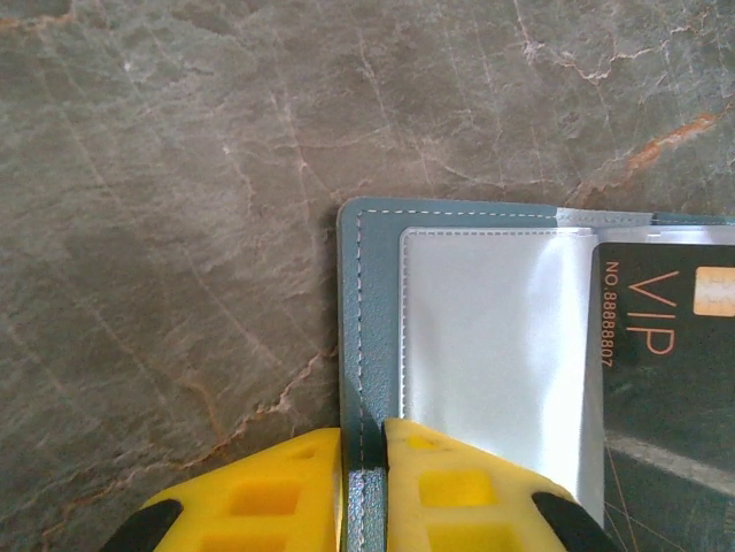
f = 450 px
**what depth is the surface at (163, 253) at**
7.9 centimetres

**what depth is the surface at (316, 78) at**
9.2 centimetres

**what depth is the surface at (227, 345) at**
8.4 centimetres

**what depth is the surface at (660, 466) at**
10.8 centimetres

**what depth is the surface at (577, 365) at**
11.4 centimetres

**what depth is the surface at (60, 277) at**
7.2 centimetres

